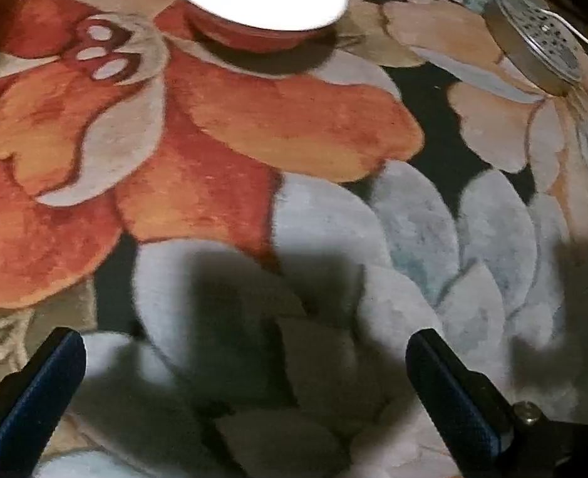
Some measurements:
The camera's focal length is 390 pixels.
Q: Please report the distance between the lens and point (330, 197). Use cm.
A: That's 21.1 centimeters.
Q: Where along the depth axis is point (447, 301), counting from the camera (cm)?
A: The camera is 21.4 centimeters from point (447, 301).
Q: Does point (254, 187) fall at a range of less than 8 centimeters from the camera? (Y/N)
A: N
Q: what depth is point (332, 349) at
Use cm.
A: Around 18.6 centimeters.
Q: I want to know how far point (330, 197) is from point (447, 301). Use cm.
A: Approximately 9.3 centimeters.
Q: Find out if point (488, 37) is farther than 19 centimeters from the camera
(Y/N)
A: Y
